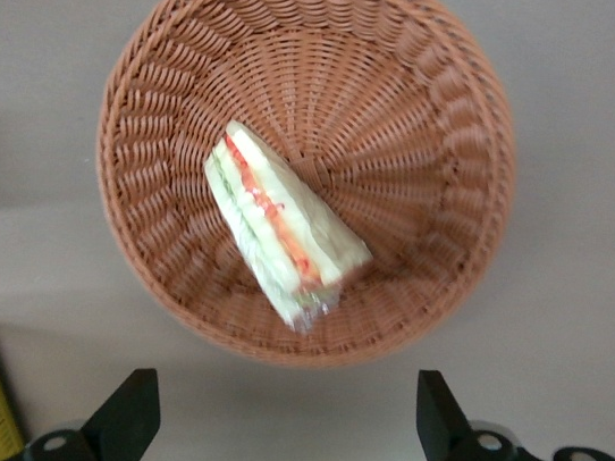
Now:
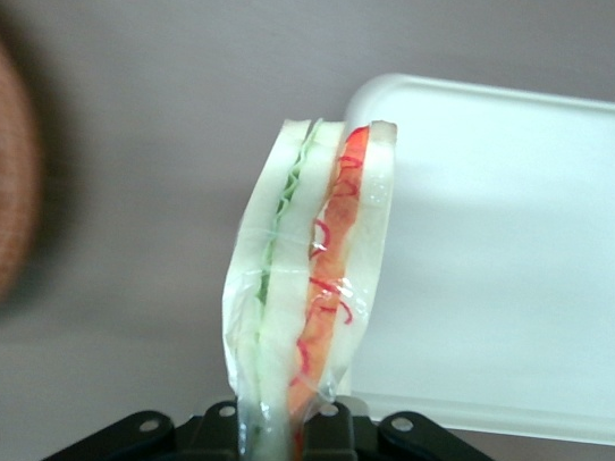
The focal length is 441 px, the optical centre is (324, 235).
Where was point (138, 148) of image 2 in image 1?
[547, 135]
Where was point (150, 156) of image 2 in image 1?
[558, 140]
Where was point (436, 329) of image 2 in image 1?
out of view
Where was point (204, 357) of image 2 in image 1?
[602, 316]
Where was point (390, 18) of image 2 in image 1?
out of view
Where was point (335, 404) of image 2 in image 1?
on the gripper
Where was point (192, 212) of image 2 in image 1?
[596, 184]
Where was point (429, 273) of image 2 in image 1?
out of view
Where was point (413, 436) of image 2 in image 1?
on the gripper
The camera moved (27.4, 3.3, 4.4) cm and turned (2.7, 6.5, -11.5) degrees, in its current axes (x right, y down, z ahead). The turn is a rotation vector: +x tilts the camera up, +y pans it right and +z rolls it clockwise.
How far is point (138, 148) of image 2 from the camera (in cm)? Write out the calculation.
Same point in image 1: (547, 135)
Lens distortion: small
Corrected for the turn = (547, 135) rotated by (-2.7, -6.5, 11.5) degrees = (499, 200)
Parallax in x = 499 - 138 = 361 px
Pixels from centre = 499 - 324 = 175 px
Depth = (focal length * move right - pixels from centre * move ahead) / parallax = (441 * 27.4 - 175 * 4.4) / 361 = (12083.4 - 770) / 361 = 11313.4 / 361 = 31.3 cm
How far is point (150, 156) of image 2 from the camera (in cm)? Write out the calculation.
Same point in image 1: (558, 140)
Lens distortion: small
Corrected for the turn = (558, 140) rotated by (-2.7, -6.5, 11.5) degrees = (507, 207)
Parallax in x = 507 - 150 = 357 px
Pixels from centre = 507 - 324 = 183 px
Depth = (focal length * move right - pixels from centre * move ahead) / parallax = (441 * 27.4 - 183 * 4.4) / 357 = (12083.4 - 805.2) / 357 = 11278.2 / 357 = 31.6 cm
